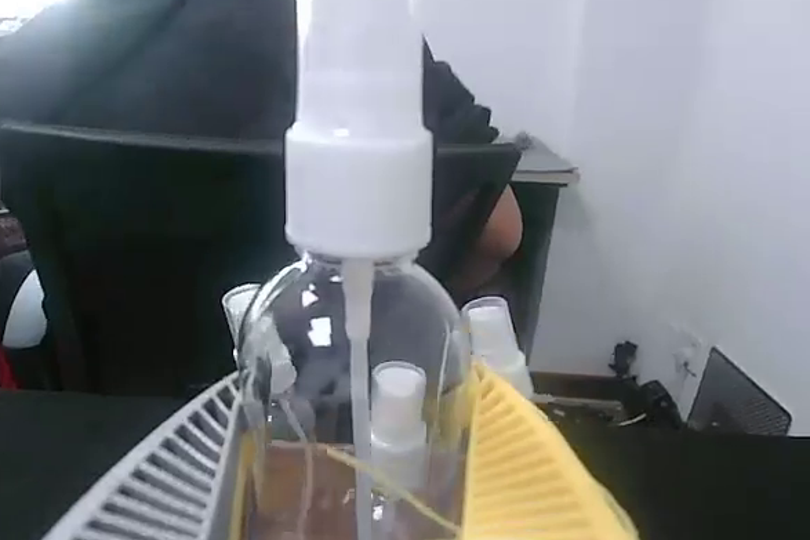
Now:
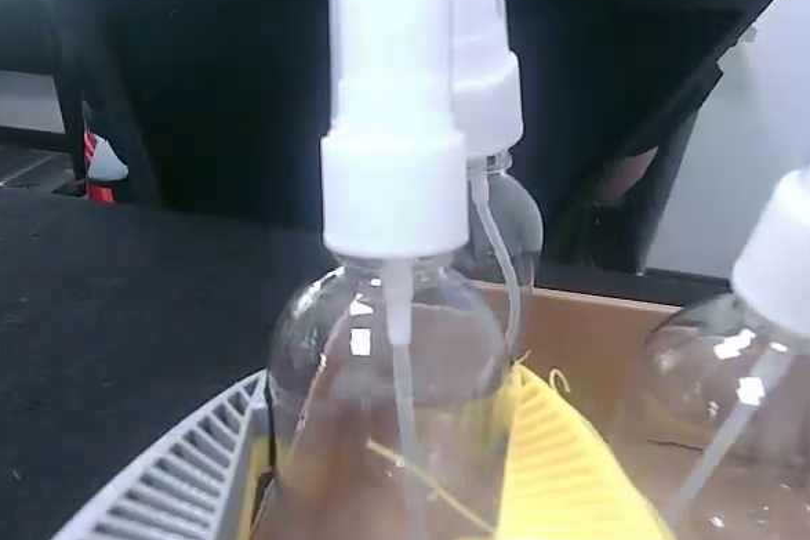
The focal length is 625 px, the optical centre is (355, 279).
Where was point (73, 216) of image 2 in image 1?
[9, 436]
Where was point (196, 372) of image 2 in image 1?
out of view
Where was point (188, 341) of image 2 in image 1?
hidden
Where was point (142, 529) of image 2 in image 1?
on the gripper
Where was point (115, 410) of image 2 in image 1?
out of view
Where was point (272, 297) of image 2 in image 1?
hidden
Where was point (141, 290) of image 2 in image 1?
[68, 495]
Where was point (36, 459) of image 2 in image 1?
out of view
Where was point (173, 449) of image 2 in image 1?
on the gripper
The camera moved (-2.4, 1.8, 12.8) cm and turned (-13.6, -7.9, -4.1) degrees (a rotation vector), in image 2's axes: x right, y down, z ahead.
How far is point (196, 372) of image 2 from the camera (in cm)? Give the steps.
Match in image 1: out of view, so can't triangulate
Depth ≈ 23.4 cm
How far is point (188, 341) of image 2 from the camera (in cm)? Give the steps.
Match in image 1: hidden, so can't triangulate
Depth ≈ 24.8 cm
